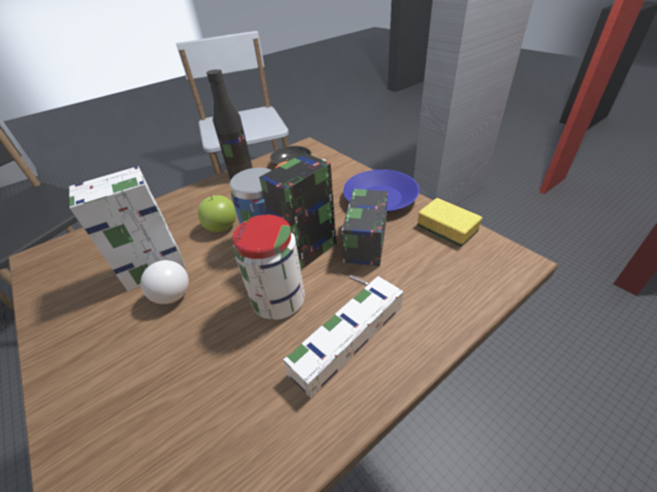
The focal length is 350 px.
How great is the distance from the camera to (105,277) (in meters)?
0.601

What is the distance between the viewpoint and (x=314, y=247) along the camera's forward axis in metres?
0.579

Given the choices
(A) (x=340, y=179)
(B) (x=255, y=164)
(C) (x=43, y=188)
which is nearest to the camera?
(A) (x=340, y=179)

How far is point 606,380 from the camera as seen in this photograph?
1.184m

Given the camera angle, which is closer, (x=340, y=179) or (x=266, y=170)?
(x=266, y=170)

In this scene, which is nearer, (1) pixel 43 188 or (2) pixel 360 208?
(2) pixel 360 208

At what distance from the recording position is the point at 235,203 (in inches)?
21.96

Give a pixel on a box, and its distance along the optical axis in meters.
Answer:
(342, 336), 0.436 meters

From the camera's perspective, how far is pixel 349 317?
1.497 ft

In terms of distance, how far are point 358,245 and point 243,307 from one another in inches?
7.97

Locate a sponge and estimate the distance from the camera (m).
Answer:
(449, 221), 0.597 m

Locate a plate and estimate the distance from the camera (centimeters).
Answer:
(385, 181), 75.1 centimeters

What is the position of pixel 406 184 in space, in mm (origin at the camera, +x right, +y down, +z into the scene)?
(164, -128, 724)

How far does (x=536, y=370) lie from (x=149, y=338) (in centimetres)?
127.2

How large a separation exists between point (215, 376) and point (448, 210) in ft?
1.522

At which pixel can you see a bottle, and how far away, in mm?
(228,127), 728 mm

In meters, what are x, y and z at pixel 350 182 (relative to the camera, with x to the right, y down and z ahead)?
(0.046, -0.135, 0.735)

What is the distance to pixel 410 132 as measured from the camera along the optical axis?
2729 mm

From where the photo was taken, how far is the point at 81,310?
549 millimetres

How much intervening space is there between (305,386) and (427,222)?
14.23 inches

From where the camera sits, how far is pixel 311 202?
1.718 feet
